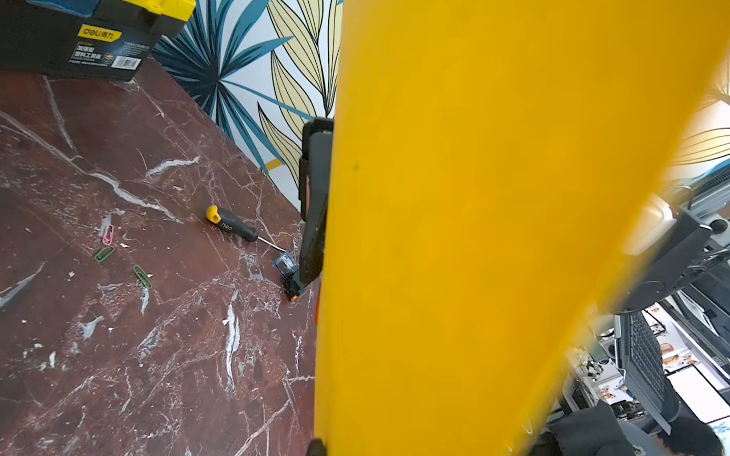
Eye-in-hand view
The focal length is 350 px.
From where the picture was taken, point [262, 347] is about 441 mm away.
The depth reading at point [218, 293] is 430 mm.
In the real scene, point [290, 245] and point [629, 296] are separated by 482 mm, point to point.
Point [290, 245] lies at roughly 636 mm from the camera.
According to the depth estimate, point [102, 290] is 311 mm from the camera.
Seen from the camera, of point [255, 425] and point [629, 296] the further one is point [629, 296].
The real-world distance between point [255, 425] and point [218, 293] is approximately 157 mm.
